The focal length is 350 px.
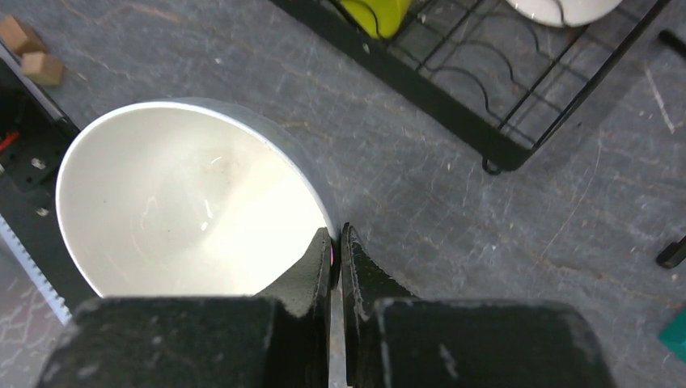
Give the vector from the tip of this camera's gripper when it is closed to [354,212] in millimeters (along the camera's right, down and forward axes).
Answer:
(14, -1, 169)

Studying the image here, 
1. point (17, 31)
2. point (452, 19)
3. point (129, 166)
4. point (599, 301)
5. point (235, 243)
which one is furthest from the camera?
point (17, 31)

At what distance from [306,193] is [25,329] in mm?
360

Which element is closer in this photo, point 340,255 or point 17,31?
point 340,255

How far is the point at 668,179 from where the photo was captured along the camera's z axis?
0.285 metres

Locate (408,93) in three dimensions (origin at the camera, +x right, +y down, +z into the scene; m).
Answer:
(0.058, -0.087, 0.299)

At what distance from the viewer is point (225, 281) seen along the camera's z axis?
0.183 meters

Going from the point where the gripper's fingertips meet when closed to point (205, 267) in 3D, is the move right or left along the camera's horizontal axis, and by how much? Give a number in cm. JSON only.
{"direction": "left", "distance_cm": 7.0}

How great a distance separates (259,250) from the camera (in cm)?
18.5

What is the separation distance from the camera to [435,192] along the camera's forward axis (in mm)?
311

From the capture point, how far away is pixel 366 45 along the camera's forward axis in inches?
11.24

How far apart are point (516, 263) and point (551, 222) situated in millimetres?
46

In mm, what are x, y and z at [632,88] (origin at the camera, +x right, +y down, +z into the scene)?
(257, -94, 306)

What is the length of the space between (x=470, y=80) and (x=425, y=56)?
0.165 feet

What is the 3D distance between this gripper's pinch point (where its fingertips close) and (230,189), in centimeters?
6.9

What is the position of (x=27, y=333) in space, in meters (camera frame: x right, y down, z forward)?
(-0.305, 0.134, 0.337)

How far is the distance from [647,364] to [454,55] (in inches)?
11.75

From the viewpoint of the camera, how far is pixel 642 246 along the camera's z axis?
0.910 feet

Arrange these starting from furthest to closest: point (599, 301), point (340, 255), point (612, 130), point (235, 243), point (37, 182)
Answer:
point (37, 182)
point (612, 130)
point (599, 301)
point (235, 243)
point (340, 255)

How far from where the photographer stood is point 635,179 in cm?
28.9

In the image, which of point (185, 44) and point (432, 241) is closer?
point (432, 241)

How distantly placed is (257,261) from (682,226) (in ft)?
1.078

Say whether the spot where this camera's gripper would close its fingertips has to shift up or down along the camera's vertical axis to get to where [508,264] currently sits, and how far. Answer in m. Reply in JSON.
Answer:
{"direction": "down", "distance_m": 0.041}

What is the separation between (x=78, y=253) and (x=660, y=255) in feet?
1.262

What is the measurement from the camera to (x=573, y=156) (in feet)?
0.986

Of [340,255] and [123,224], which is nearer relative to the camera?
[340,255]

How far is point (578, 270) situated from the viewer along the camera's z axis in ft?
0.920
